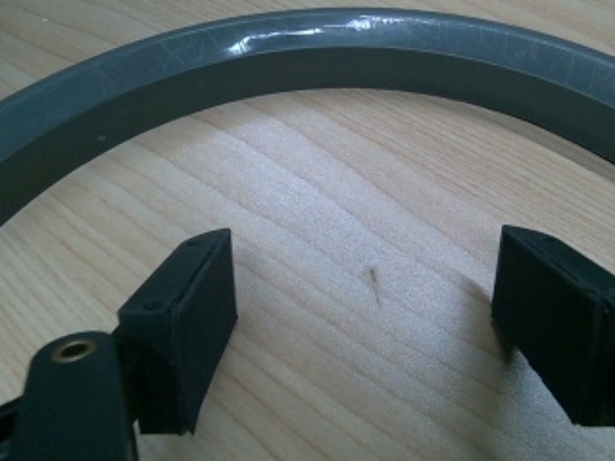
- Which has more distance from the camera: the spot at (454, 104) or the spot at (410, 319)? Tell me briefly.
- The spot at (454, 104).
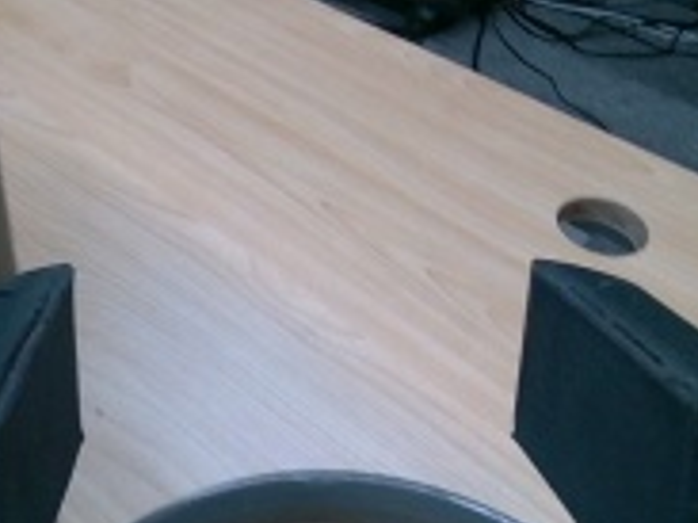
- Which has more distance from the camera: the spot at (207, 498) or the spot at (329, 376)? Tell me briefly.
- The spot at (329, 376).
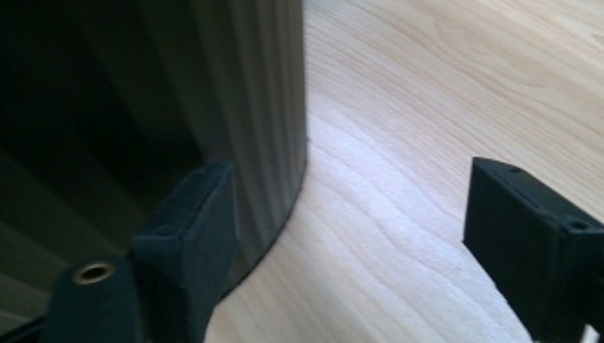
- Which has more distance from the camera: the spot at (539, 256) or the ribbed wall at (245, 81)? Tell me briefly.
- The ribbed wall at (245, 81).
